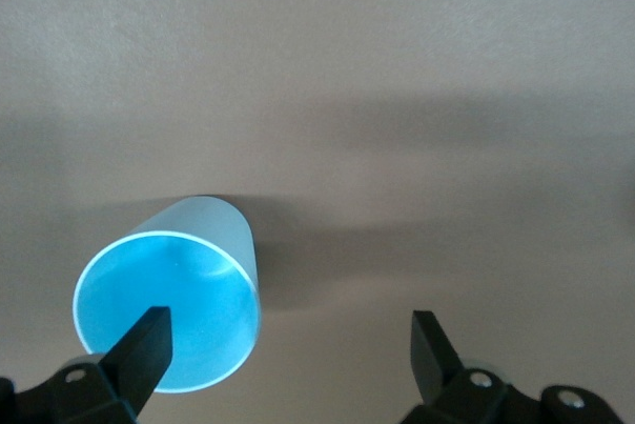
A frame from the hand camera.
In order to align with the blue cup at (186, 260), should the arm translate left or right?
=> The blue cup at (186, 260) is positioned to the gripper's left.
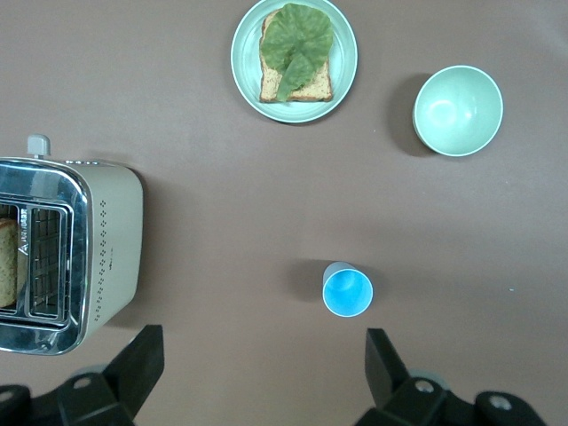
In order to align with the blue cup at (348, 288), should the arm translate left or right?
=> The blue cup at (348, 288) is positioned to the gripper's right.
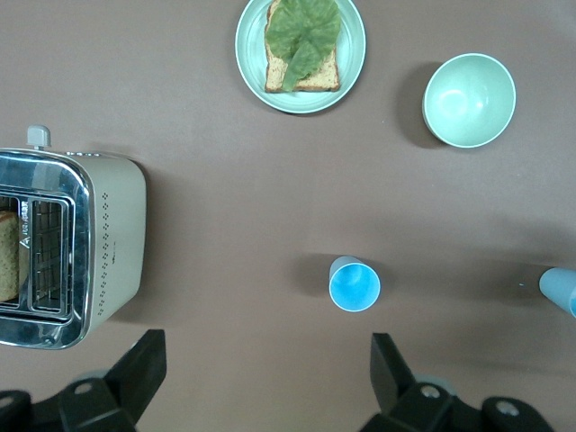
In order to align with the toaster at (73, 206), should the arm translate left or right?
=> The toaster at (73, 206) is positioned to the gripper's left.
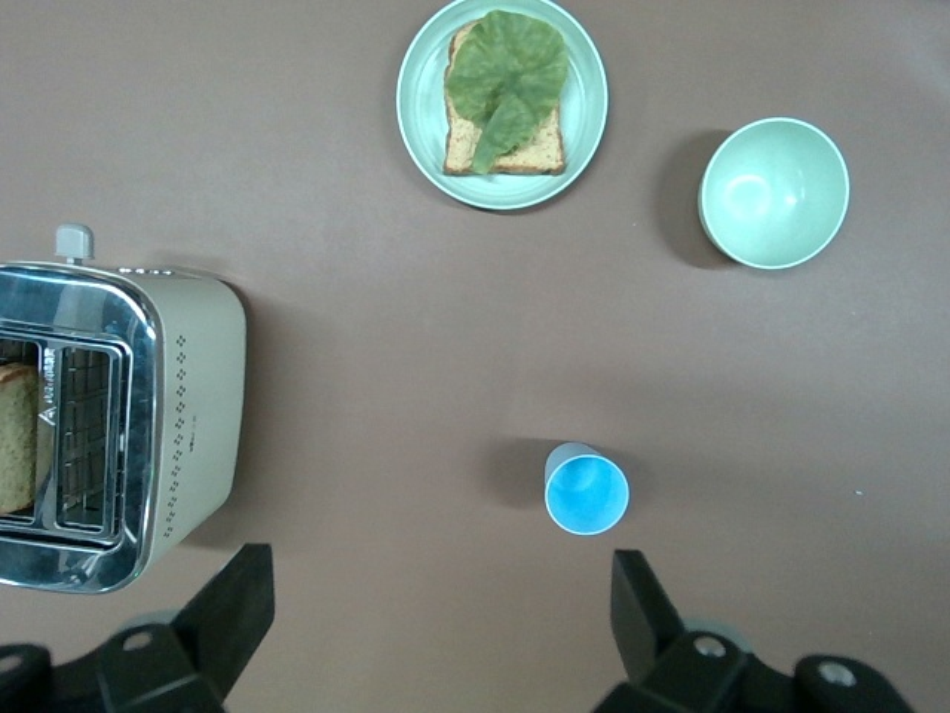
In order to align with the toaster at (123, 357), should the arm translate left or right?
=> The toaster at (123, 357) is positioned to the gripper's left.
